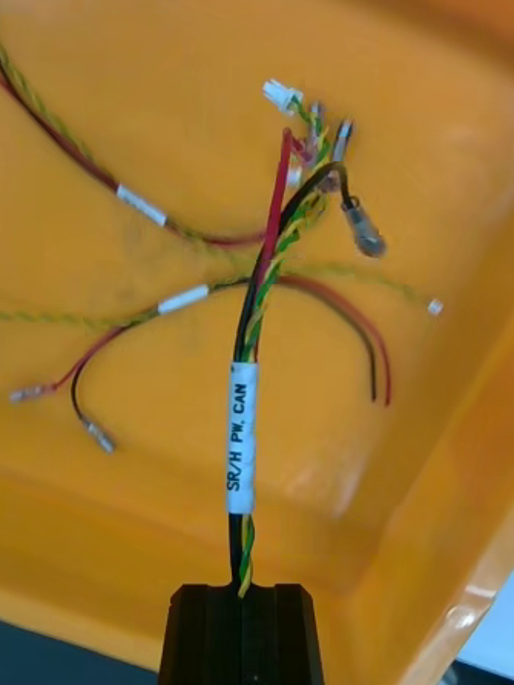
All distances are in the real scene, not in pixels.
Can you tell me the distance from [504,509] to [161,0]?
234 mm

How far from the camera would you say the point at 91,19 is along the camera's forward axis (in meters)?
0.226

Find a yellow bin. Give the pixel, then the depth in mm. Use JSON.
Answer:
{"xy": [502, 2], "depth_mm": 195}

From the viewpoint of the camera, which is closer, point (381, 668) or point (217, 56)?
point (217, 56)

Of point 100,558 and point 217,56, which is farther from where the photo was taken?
point 100,558

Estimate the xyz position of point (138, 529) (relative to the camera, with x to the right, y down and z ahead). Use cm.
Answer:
(-6.0, 9.5, 31.2)

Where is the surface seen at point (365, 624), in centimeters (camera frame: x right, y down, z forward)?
(5.3, 13.7, 30.4)

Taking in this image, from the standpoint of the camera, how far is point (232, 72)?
0.234 meters

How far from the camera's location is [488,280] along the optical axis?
265 mm

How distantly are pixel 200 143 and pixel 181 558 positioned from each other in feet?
0.655

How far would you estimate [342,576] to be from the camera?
0.327 m

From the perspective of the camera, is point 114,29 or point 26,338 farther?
point 26,338

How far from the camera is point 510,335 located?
270 millimetres

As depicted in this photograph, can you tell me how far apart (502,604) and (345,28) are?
0.299 metres

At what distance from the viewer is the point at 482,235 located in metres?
0.258

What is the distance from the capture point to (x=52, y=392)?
28.7 centimetres

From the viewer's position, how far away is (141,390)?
286 millimetres

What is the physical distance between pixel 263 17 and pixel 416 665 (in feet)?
0.888
